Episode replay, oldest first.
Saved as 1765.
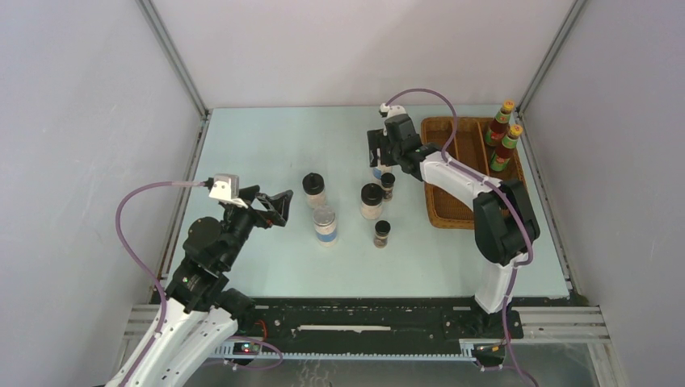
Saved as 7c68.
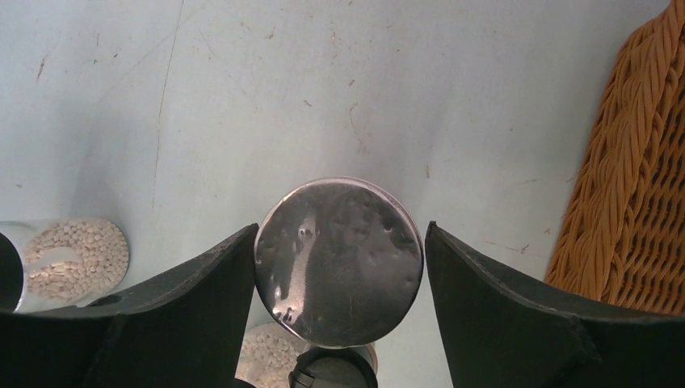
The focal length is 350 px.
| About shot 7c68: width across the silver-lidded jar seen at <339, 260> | 5.6 cm |
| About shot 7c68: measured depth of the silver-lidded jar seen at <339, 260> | 11.3 cm |
